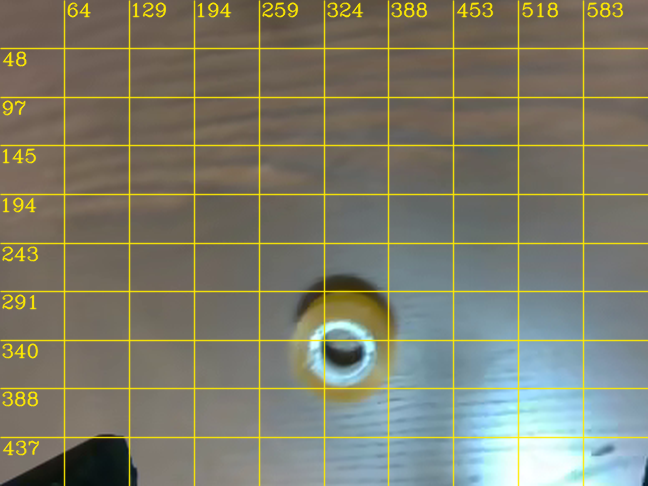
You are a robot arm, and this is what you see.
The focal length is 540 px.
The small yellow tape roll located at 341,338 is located 20cm from the end effector's fingertips.
